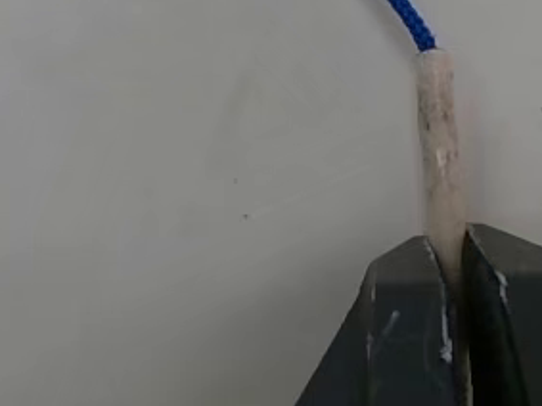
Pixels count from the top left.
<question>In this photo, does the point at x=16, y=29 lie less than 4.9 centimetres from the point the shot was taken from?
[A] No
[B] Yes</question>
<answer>A</answer>
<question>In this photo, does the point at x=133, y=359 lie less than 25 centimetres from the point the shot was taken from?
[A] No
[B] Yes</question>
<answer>B</answer>
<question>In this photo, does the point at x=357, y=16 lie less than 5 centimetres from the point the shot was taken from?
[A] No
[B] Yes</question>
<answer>A</answer>
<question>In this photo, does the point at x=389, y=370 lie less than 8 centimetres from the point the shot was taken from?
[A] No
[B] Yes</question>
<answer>B</answer>
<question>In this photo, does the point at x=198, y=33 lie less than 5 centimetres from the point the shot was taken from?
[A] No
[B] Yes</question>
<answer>A</answer>
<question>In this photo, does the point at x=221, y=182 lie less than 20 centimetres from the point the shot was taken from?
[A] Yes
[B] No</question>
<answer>A</answer>
